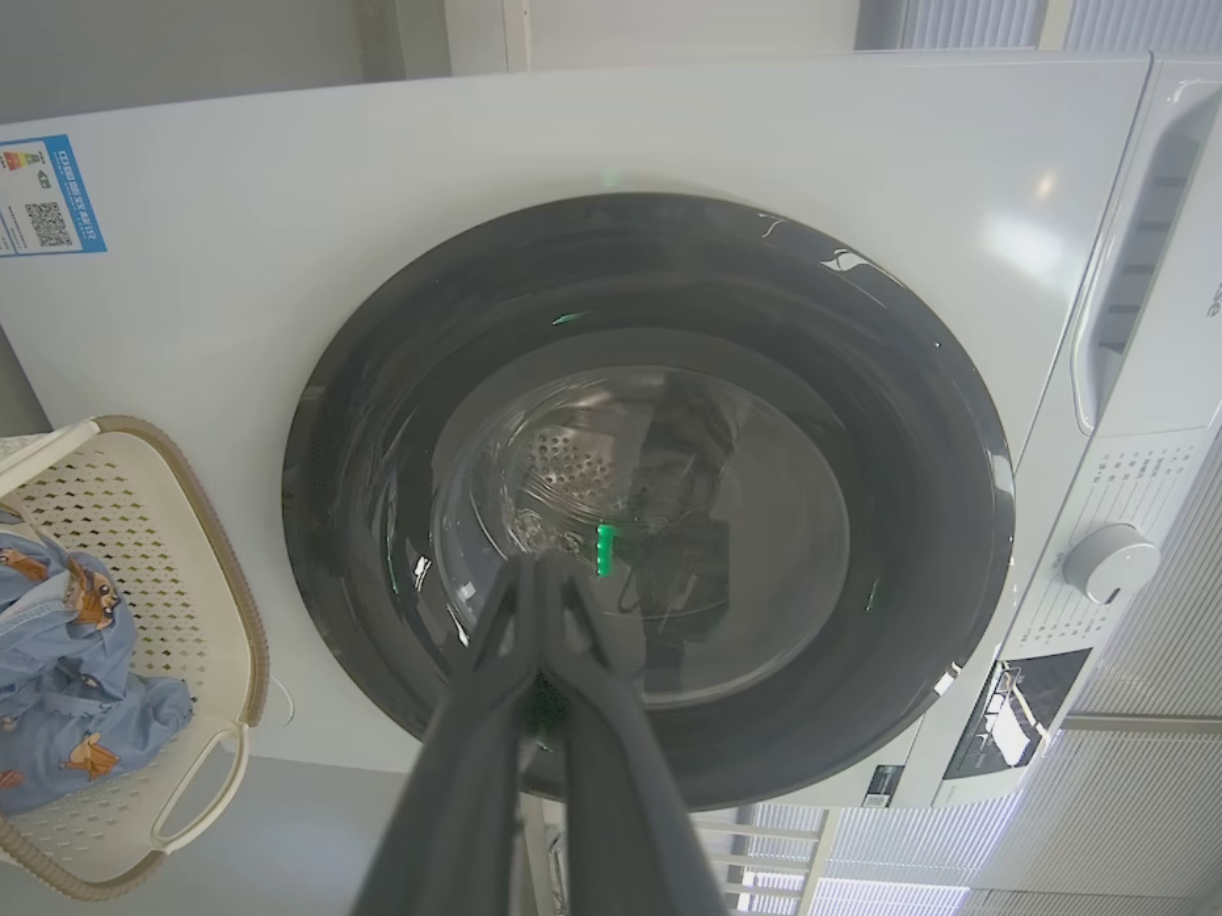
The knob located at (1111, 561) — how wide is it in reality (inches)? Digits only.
2.0
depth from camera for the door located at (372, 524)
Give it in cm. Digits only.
42.1
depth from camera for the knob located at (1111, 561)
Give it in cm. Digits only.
39.4
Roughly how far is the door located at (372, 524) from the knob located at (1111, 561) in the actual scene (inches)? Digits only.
18.4
